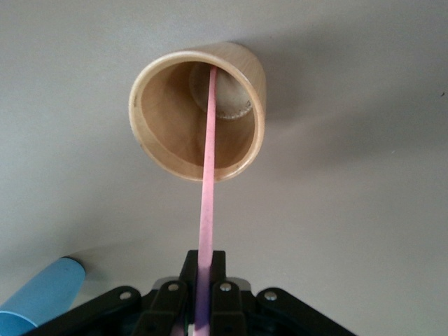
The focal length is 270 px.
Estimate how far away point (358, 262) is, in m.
0.34
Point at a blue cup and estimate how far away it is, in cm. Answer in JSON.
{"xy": [49, 294], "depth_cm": 36.8}
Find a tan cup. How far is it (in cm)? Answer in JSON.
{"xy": [170, 90], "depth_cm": 21.2}
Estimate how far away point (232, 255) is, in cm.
37.2
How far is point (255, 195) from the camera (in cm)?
32.3
